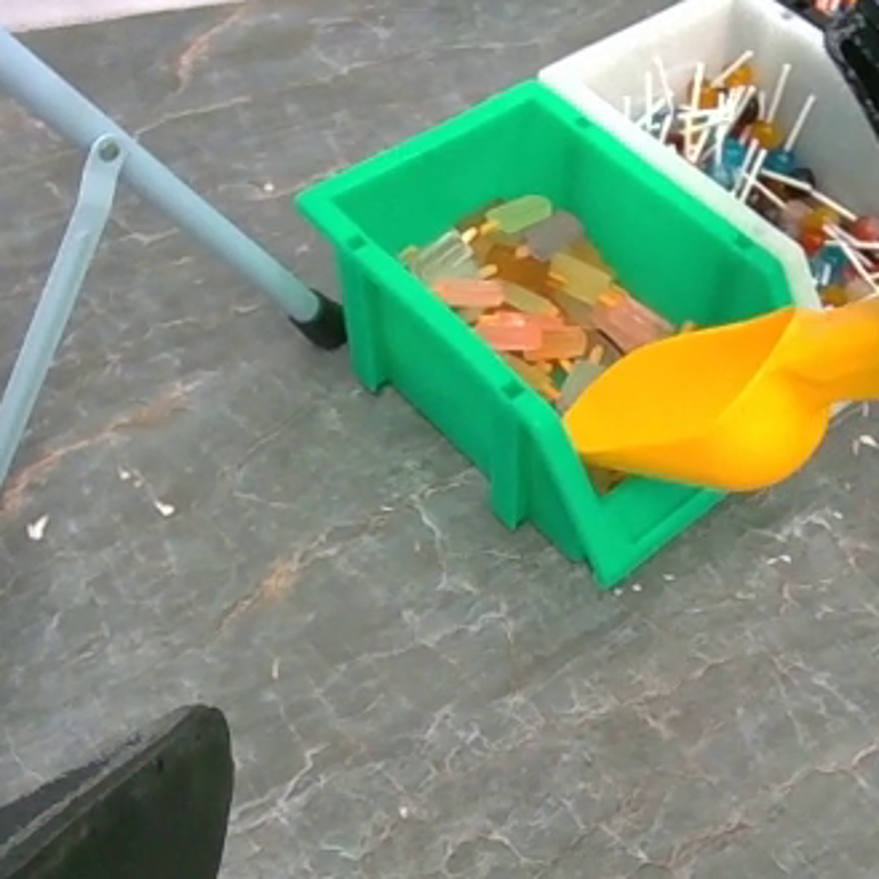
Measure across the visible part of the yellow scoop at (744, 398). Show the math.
True size ≈ 5.2 cm
Opposite edges: (727, 326), (765, 487)
Size in pixels = √((765 - 727)² + (487 - 326)²) = 165 px
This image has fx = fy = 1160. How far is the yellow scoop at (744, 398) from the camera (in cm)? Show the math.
Distance from the camera = focal length × true size / size in pixels = 1160 × 5.2 / 165 = 36.6 cm
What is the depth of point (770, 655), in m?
0.427
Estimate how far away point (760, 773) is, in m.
0.403
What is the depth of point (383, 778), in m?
0.394
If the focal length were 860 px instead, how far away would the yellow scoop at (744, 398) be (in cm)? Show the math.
Distance from the camera = focal length × true size / size in pixels = 860 × 5.2 / 165 = 27.1 cm
